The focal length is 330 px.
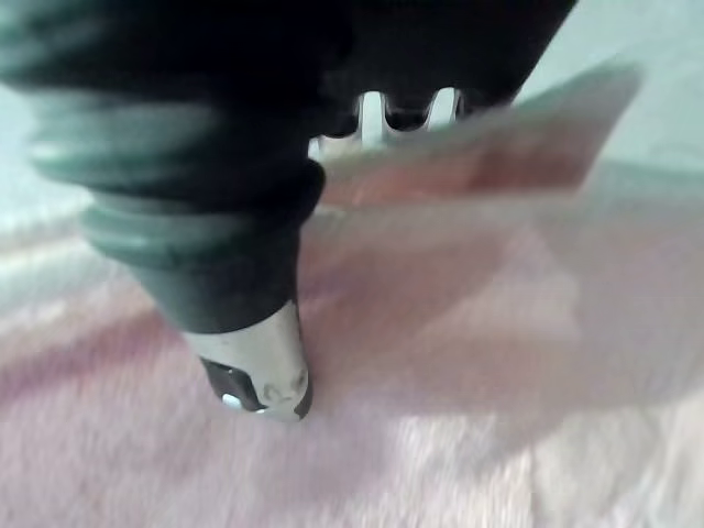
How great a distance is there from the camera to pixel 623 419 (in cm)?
15.6

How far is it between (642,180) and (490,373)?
142mm

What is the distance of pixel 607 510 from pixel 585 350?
71 millimetres

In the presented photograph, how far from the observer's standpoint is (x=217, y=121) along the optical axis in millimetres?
43

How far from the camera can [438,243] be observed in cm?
15.8

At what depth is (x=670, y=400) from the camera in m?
0.159

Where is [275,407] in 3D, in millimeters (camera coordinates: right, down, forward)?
(-17, 34, 86)

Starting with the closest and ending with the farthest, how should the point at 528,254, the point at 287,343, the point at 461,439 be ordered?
the point at 287,343
the point at 461,439
the point at 528,254

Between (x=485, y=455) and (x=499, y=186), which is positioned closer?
(x=485, y=455)

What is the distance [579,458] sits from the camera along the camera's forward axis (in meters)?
0.150

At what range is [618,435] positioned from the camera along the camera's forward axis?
0.505 ft

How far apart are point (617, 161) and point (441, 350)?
0.512 ft

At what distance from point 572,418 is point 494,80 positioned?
0.157 metres

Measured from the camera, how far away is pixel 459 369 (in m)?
0.148

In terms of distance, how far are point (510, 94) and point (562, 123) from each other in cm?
13.6

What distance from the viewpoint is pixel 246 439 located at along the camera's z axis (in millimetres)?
109

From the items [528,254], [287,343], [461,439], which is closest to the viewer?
[287,343]

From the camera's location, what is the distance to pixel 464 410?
0.473 ft

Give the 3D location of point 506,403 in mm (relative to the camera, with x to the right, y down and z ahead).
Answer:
(75, 58, 152)

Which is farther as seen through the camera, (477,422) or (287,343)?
(477,422)

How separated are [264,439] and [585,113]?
0.228m

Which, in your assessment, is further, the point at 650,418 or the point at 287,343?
the point at 650,418

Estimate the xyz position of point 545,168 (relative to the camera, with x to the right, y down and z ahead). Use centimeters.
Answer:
(10.8, -5.7, 17.6)
